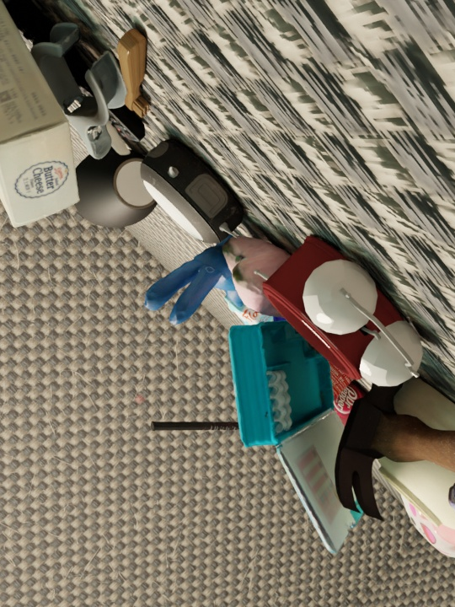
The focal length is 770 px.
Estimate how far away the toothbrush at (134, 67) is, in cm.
50.3
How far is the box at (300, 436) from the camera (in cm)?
66.5
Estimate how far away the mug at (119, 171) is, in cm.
81.4
